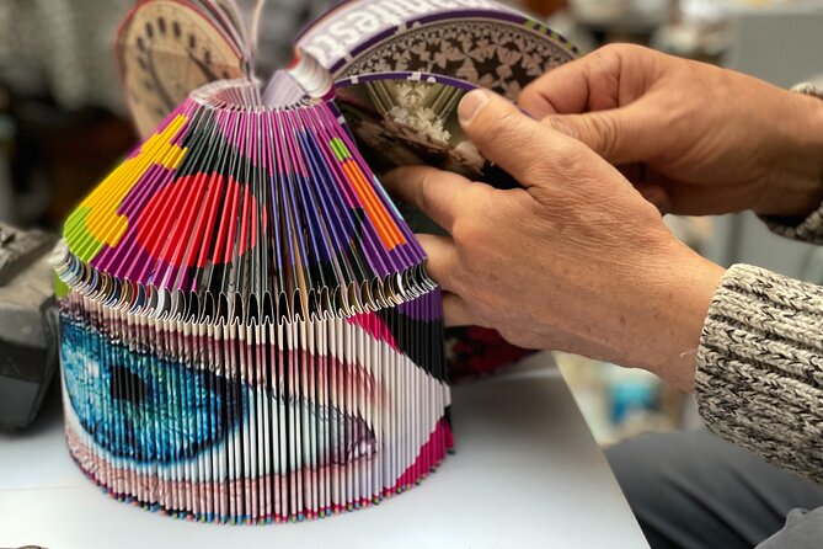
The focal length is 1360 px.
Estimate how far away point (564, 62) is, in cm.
80.2
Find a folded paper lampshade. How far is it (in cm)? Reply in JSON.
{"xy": [250, 319], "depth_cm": 64.4}
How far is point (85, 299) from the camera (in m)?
0.681
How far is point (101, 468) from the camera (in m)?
0.706
